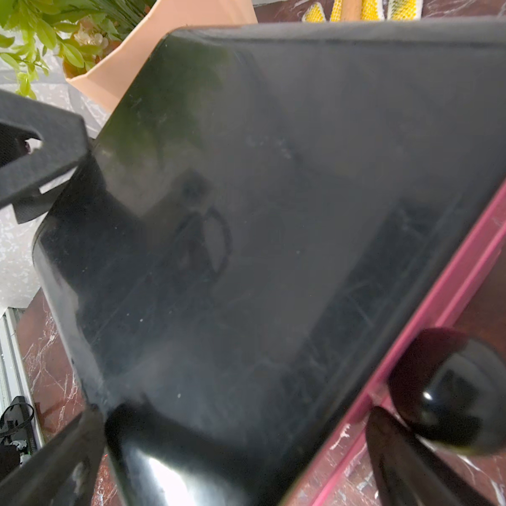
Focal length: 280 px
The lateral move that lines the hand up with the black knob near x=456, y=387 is 5.4 centimeters to the right.
